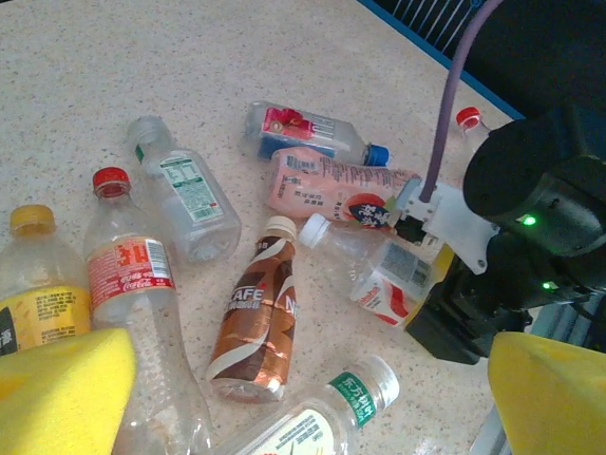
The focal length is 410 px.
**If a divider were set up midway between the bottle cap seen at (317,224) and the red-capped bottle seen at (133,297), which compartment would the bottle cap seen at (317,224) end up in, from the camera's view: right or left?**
right

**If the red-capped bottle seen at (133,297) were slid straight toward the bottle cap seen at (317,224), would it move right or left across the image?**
right

